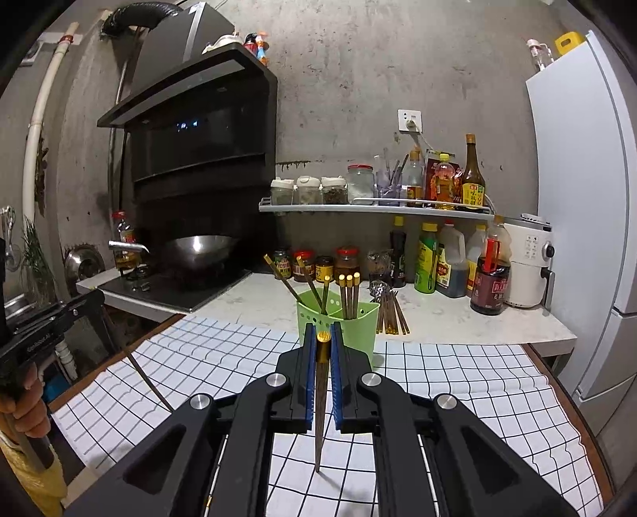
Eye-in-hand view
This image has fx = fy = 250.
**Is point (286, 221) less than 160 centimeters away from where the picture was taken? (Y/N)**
Y

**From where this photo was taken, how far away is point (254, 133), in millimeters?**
~803 millimeters

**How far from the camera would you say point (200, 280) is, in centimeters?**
~82.0 centimeters

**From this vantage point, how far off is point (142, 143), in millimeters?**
~916 millimeters

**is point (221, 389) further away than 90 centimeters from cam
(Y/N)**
N

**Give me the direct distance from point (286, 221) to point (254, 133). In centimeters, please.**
~37.7 centimeters

